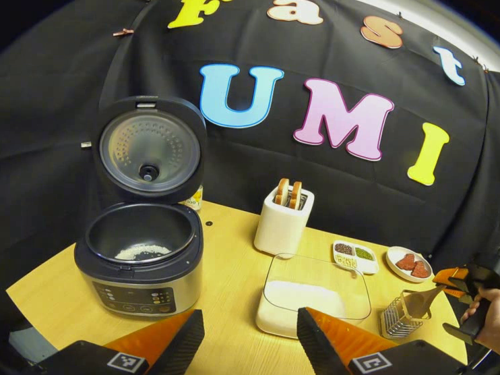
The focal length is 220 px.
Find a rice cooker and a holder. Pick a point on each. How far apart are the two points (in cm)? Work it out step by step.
Rice cooker: at (137, 251), depth ≈ 42.5 cm
Holder: at (282, 219), depth ≈ 51.7 cm
Gap in the image plane ≈ 33.5 cm
Depth gap = 51.7 − 42.5 = 9.2 cm
Straight-line distance = √(gap in the image plane² + depth gap²) = √(33.5² + 9.2²) = 34.7 cm
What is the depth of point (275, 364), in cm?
28.6
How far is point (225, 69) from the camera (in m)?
0.638
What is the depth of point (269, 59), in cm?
59.1
